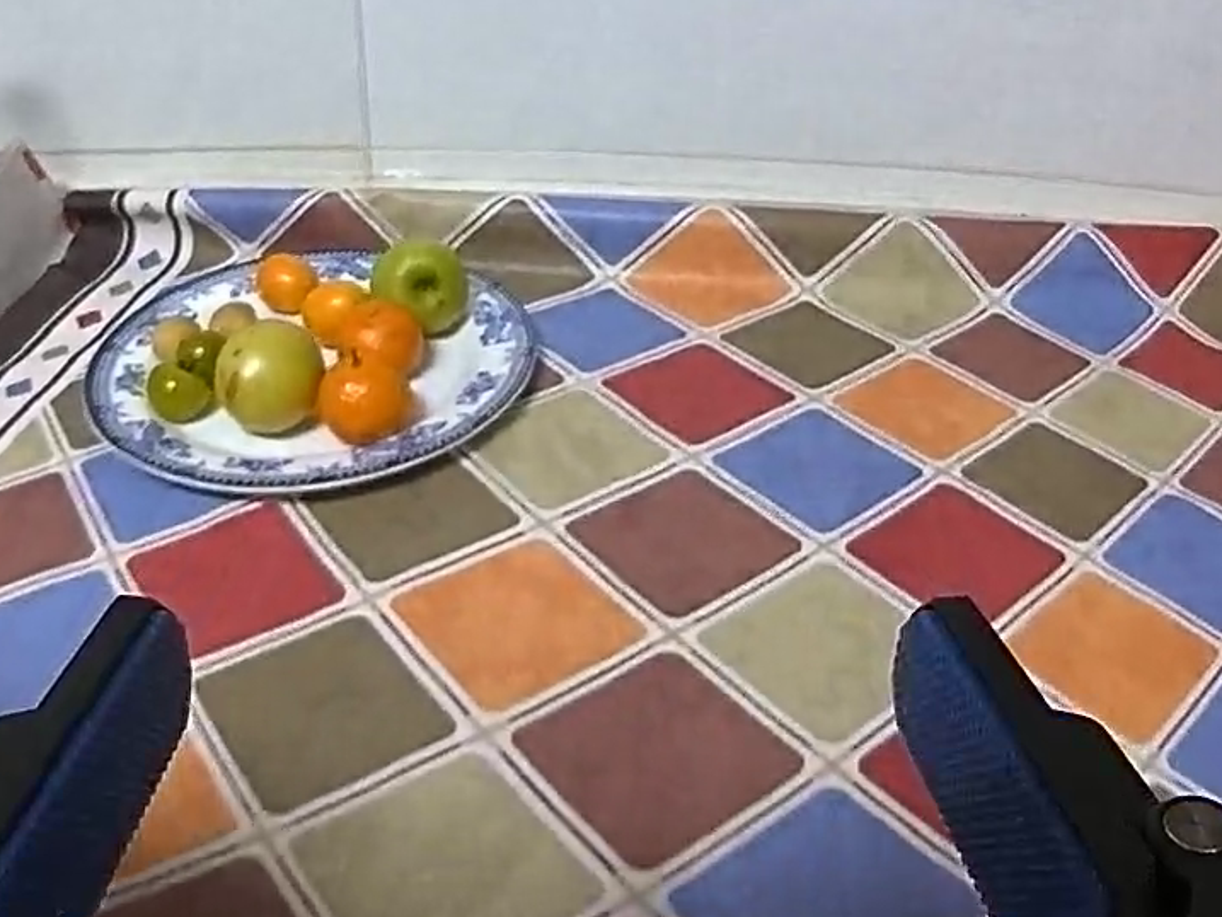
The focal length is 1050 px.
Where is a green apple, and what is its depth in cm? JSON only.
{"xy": [418, 273], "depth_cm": 51.2}
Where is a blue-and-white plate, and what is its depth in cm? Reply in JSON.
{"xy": [474, 374], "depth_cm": 49.1}
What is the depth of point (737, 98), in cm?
57.9
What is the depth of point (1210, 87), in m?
0.534
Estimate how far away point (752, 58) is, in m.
0.567
